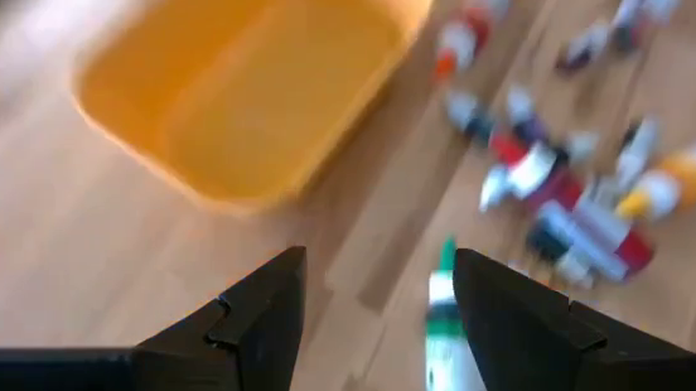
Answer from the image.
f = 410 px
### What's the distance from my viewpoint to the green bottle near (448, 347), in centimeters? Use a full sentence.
The camera sees the green bottle near (448, 347) at a depth of 23.9 centimeters.

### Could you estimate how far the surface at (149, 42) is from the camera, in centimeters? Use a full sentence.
Looking through the camera, the surface at (149, 42) is about 27.1 centimeters away.

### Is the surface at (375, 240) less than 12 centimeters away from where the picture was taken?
No.

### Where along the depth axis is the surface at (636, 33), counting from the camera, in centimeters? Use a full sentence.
Seen from the camera, the surface at (636, 33) lies at a depth of 33.4 centimeters.

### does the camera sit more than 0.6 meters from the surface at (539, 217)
No.

